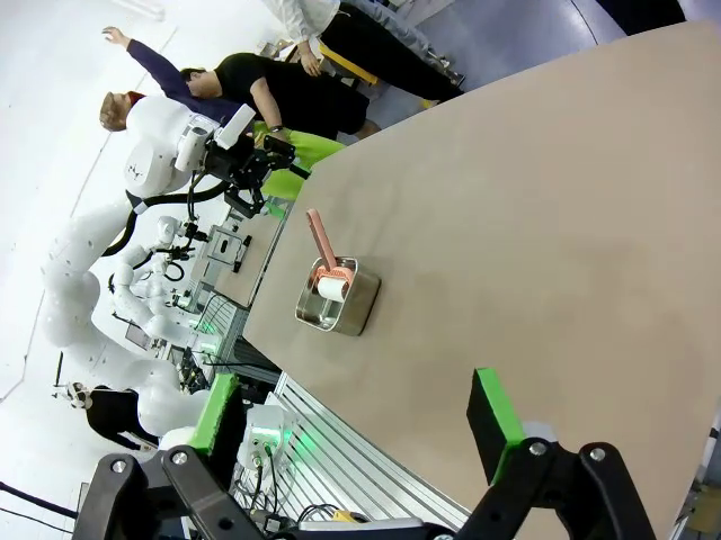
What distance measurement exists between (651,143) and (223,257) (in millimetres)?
2663

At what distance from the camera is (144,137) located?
61.1 centimetres

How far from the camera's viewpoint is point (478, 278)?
49.5cm

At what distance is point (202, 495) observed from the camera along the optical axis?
0.080 meters

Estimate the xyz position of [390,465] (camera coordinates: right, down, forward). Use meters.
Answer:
(0.052, 0.341, 0.688)

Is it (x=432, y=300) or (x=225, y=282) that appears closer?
(x=432, y=300)

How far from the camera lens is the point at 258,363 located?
2061mm

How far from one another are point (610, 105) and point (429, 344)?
38.3 centimetres

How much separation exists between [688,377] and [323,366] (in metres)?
0.587

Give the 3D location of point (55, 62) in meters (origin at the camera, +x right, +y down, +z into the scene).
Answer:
(-3.568, -2.505, 3.325)

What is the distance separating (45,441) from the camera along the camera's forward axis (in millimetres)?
3144

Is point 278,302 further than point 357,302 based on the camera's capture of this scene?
Yes

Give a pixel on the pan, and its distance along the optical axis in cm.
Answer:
[358, 302], 64.2 cm

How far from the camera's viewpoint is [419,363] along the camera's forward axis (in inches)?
20.53

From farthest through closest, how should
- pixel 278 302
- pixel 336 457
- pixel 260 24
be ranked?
pixel 260 24
pixel 278 302
pixel 336 457

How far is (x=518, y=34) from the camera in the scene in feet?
7.377

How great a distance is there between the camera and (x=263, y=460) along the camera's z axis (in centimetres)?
99.9

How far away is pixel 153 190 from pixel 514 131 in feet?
1.938
